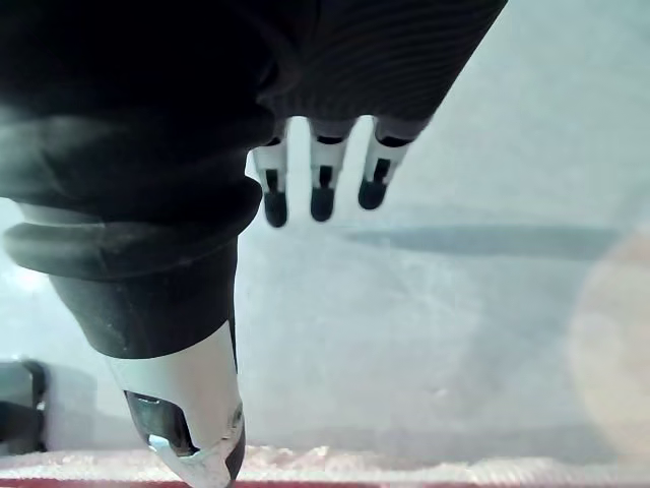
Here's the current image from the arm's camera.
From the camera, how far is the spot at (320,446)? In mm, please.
The depth is 171 mm.
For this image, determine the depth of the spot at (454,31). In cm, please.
About 6.2 cm from the camera.
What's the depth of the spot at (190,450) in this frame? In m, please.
0.084 m or so.
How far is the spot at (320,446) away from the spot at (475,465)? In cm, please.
roughly 8.6 cm
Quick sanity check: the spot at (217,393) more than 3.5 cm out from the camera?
yep
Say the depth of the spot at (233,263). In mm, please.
70 mm or so.
